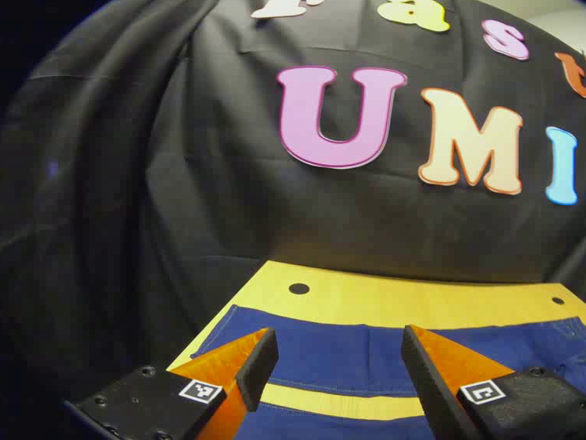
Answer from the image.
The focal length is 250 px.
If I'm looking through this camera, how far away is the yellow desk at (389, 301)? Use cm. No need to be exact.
53cm.
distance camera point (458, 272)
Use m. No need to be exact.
0.57m.
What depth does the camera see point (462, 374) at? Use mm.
63mm.
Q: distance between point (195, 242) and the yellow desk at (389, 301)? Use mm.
625mm.
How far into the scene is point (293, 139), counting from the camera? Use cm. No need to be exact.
62cm.
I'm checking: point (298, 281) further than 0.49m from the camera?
Yes.
